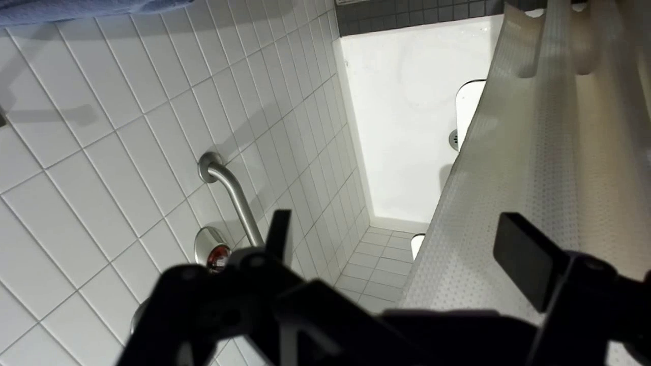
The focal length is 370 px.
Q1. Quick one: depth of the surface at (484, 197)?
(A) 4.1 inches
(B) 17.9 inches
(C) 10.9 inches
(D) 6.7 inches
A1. (B)

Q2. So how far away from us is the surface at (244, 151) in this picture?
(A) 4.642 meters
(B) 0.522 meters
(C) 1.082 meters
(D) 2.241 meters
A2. (C)

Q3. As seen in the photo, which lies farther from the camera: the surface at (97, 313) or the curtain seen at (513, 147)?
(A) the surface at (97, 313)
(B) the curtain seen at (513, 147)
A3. (A)

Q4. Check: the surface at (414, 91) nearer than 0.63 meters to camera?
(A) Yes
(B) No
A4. (B)

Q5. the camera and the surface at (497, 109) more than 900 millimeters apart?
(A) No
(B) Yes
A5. (A)

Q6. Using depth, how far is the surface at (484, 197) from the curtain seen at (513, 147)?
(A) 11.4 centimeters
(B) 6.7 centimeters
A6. (A)

